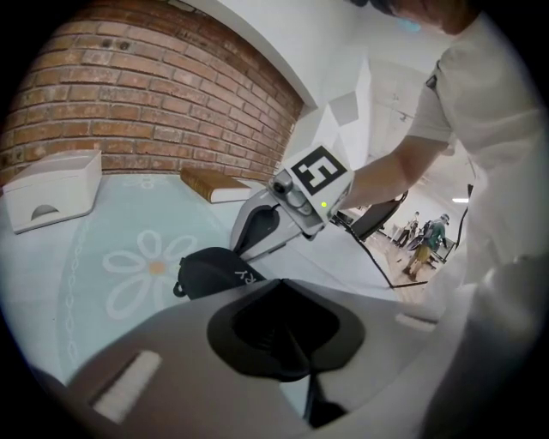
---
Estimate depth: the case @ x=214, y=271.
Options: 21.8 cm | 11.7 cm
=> 11.7 cm
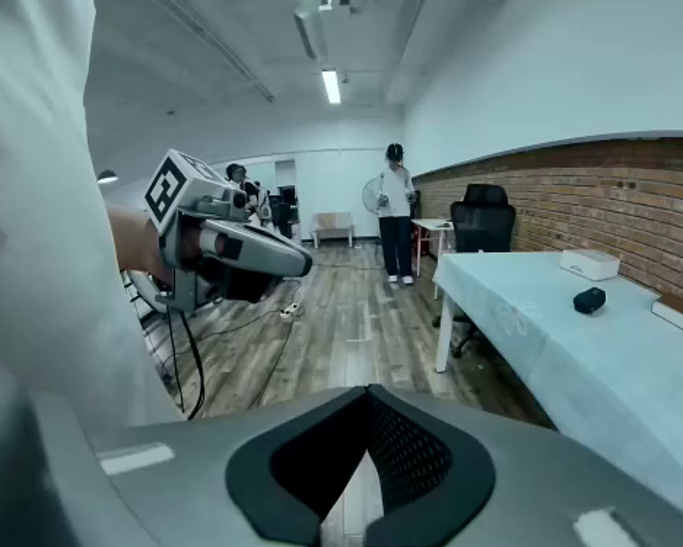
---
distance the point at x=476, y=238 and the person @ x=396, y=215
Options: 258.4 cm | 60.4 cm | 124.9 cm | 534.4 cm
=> 124.9 cm
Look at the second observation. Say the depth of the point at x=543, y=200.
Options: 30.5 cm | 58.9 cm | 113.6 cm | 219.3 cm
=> 113.6 cm
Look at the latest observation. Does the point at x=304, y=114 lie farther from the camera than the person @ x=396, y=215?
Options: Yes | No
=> Yes
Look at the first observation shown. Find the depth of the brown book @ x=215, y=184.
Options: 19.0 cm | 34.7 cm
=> 34.7 cm
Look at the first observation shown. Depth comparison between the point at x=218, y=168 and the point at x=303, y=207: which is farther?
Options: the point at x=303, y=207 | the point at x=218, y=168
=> the point at x=218, y=168
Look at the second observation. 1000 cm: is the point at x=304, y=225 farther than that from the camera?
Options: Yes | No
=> No
